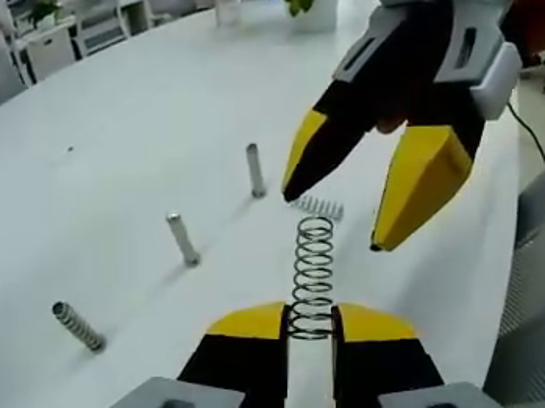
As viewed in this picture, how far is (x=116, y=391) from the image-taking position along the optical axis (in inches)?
7.87

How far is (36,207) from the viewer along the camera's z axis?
1.195 ft

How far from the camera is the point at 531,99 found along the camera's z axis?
189.6 cm

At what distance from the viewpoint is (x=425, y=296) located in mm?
231

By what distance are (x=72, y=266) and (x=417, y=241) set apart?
334mm

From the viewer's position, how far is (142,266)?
286 mm

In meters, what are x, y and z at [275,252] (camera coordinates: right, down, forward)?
(0.002, 0.042, 0.285)

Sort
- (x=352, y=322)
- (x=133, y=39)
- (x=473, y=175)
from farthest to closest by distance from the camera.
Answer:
(x=133, y=39), (x=473, y=175), (x=352, y=322)

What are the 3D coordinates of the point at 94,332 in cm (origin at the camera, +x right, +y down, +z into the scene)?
(-14.3, 10.6, 22.2)

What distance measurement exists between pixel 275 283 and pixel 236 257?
4.5cm

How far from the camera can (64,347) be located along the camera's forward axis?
0.740 feet

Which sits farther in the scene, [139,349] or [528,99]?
[528,99]

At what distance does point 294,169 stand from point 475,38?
108 millimetres

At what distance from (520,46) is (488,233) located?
7.80 inches

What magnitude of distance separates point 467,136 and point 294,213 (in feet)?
0.704

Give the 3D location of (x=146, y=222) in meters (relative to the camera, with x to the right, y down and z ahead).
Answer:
(-0.132, 0.022, 0.327)

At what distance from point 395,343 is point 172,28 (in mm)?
1201

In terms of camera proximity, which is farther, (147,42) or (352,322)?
(147,42)

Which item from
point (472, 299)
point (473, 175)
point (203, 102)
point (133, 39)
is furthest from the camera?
point (133, 39)

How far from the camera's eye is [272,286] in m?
0.260

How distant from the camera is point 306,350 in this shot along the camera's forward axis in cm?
21.7

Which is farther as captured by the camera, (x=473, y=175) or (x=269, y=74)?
(x=269, y=74)

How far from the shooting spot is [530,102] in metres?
1.863
